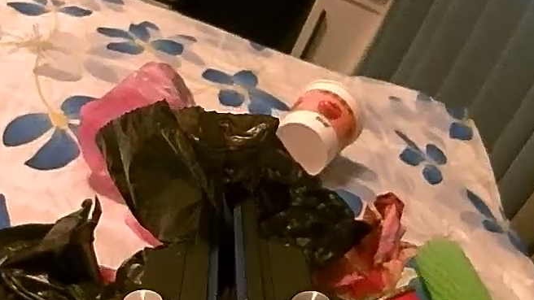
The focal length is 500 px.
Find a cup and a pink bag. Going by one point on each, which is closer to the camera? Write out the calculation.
Cup: pixel (326, 116), depth ≈ 42.0 cm
Pink bag: pixel (154, 84), depth ≈ 29.8 cm
Depths: 29.8 < 42.0
Closer to the camera: pink bag
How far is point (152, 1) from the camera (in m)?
1.640
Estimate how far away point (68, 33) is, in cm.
49.4
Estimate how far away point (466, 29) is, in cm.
97.7
